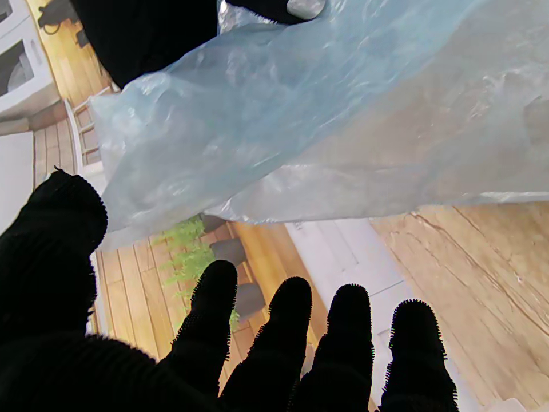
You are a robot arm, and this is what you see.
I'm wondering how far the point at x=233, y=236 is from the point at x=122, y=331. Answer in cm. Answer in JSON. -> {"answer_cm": 23}
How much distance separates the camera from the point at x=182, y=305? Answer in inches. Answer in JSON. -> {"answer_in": 19}
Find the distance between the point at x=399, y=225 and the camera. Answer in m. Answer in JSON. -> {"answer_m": 0.39}
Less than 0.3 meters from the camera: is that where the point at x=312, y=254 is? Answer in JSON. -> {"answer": false}
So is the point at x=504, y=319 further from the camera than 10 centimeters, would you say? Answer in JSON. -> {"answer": true}
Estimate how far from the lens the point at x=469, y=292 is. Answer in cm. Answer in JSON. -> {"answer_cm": 30}
